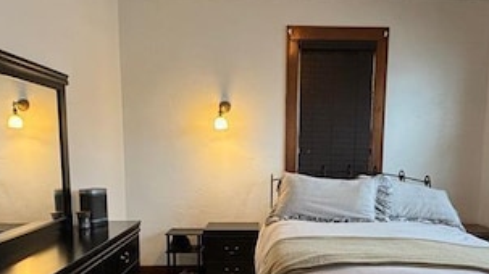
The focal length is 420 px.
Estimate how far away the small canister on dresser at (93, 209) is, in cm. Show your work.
Edge pixels: (93, 187), (93, 226)
Real size ≈ 26.3 cm
Size in the image = 226 − 187 = 39 px
Depth = focal length × real size ÷ size in the image = 420 × 26.3 ÷ 39 = 283.2 cm
